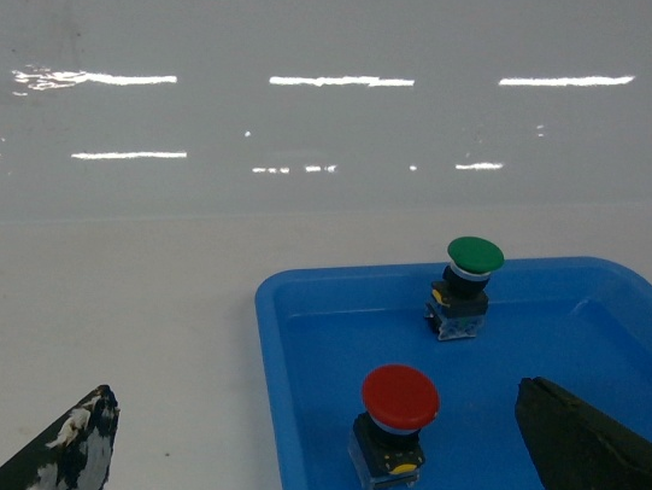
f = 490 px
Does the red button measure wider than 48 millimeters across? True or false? false
